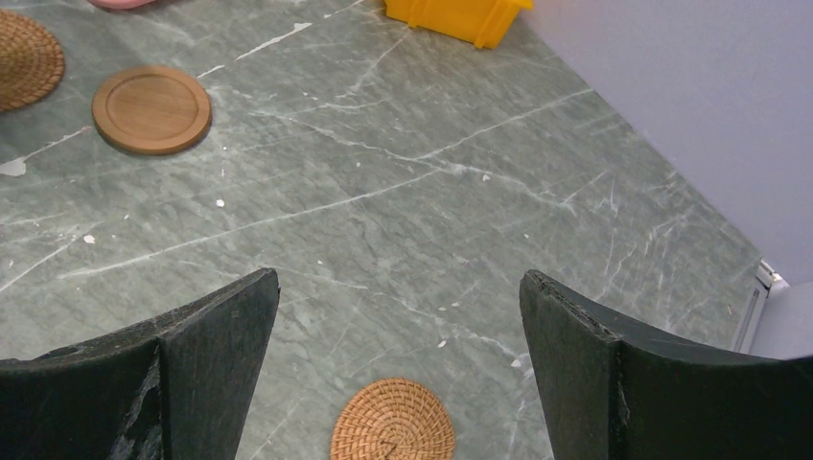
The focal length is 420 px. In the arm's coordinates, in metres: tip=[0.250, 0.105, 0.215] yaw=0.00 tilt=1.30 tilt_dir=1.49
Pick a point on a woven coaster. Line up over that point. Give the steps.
Woven coaster: at (393, 425)
Where the gripper would land: (327, 353)
Gap right in the image ≈ 0.056 m
Gap up in the image ≈ -0.053 m
Image right, in the arm's axes = (cos(yaw), sin(yaw)) = (cos(0.00), sin(0.00)) = (1.000, 0.000)
Image up, in the arm's axes = (-sin(yaw), cos(yaw)) = (0.000, 1.000)
Move = gap right · image right + gap up · image up = 0.056 · (1.000, 0.000) + (-0.053) · (0.000, 1.000) = (0.056, -0.053) m
Target = tip + move = (0.250, 0.105) + (0.056, -0.053) = (0.306, 0.052) m
Length of the move = √(0.056² + (-0.053)²) = 0.077 m
Lined up to begin with (within 0.02 m)? 0.077 ≥ 0.02, so no
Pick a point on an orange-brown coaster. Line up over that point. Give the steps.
Orange-brown coaster: at (150, 100)
Where the gripper would land: (327, 353)
Gap right in the image ≈ -0.173 m
Gap up in the image ≈ 0.204 m
Image right, in the arm's axes = (cos(yaw), sin(yaw)) = (cos(0.00), sin(0.00)) = (1.000, 0.000)
Image up, in the arm's axes = (-sin(yaw), cos(yaw)) = (0.000, 1.000)
Move = gap right · image right + gap up · image up = -0.173 · (1.000, 0.000) + 0.204 · (0.000, 1.000) = (-0.173, 0.204) m
Target = tip + move = (0.250, 0.105) + (-0.173, 0.204) = (0.077, 0.309) m
Length of the move = √((-0.173)² + 0.204²) = 0.267 m
Lined up to begin with (within 0.02 m)? 0.267 ≥ 0.02, so no
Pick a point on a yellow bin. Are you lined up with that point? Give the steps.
Yellow bin: at (473, 19)
Where the gripper would land: (327, 353)
Gap right in the image ≈ 0.133 m
Gap up in the image ≈ 0.385 m
Image right, in the arm's axes = (cos(yaw), sin(yaw)) = (cos(0.00), sin(0.00)) = (1.000, 0.000)
Image up, in the arm's axes = (-sin(yaw), cos(yaw)) = (0.000, 1.000)
Move = gap right · image right + gap up · image up = 0.133 · (1.000, 0.000) + 0.385 · (0.000, 1.000) = (0.133, 0.385) m
Target = tip + move = (0.250, 0.105) + (0.133, 0.385) = (0.383, 0.490) m
Length of the move = √(0.133² + 0.385²) = 0.407 m
Lined up (within 0.02 m)? 0.407 ≥ 0.02, so no
